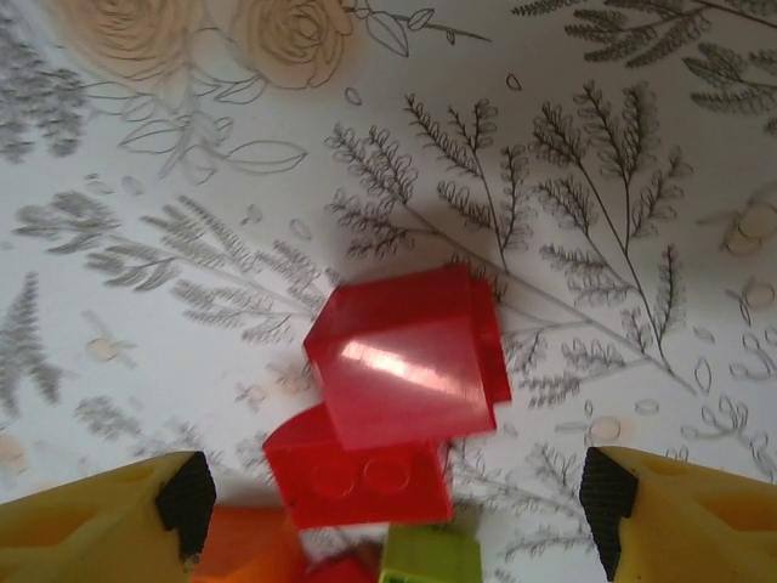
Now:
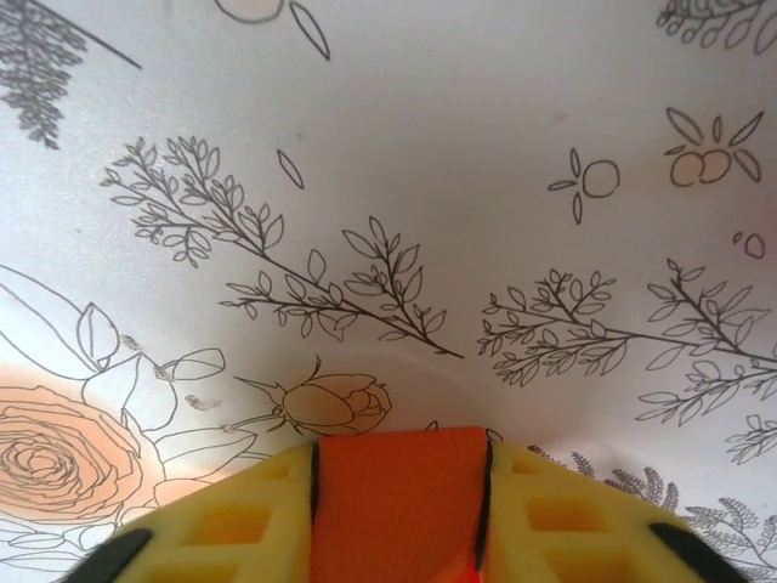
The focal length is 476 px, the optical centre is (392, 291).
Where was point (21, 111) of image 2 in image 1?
[47, 394]
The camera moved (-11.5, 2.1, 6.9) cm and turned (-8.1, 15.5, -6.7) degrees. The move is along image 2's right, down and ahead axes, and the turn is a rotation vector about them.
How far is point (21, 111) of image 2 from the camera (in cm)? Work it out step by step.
Match in image 1: (47, 394)
Lens distortion: small
Corrected for the turn = (47, 394) rotated by (8.1, -15.5, 6.7) degrees = (-205, 284)
Shift in x = -205 − 21 = -226 px
Pixels from centre = -205 − 392 = -597 px
Depth = (focal length × move right − pixels from centre × move ahead) / shift = (476 × (-11.5) − (-597) × 6.9) / (-226) = (-5474 − (-4119.3)) / (-226) = -1354.7 / (-226) = 6.0 cm
